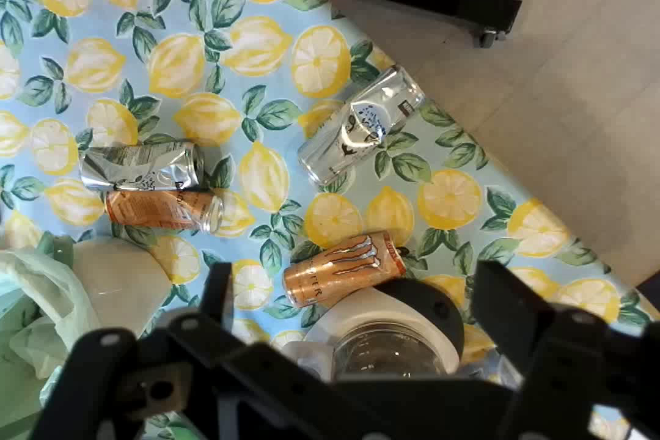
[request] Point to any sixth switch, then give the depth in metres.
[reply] I don't see any sixth switch in this image.
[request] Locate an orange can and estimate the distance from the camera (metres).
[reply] column 162, row 209, 0.604 metres
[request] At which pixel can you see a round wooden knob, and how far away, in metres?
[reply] I don't see a round wooden knob.
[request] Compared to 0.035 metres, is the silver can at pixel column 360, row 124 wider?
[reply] Yep
